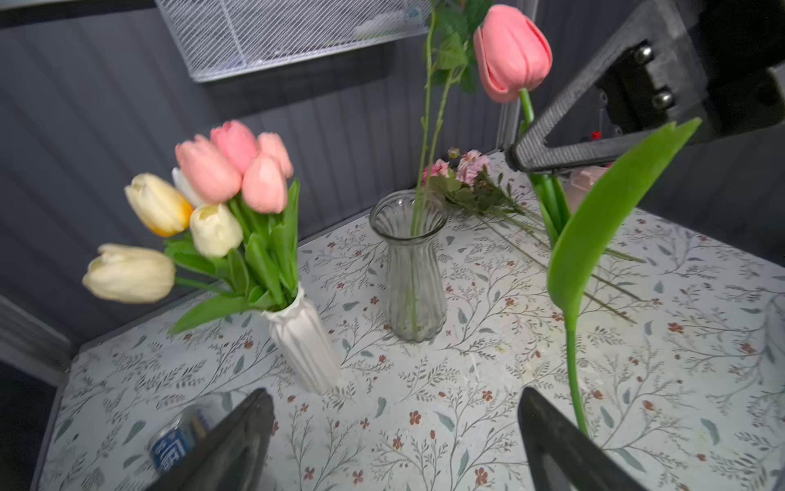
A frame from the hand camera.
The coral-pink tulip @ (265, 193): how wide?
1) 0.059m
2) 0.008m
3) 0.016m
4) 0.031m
4)
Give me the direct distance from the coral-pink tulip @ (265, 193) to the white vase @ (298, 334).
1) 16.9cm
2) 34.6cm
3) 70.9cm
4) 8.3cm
1)
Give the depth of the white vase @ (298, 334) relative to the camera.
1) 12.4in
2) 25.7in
1)
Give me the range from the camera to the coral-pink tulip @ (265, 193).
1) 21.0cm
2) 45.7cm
1)
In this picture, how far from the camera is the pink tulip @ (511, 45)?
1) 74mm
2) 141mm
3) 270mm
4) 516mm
2)
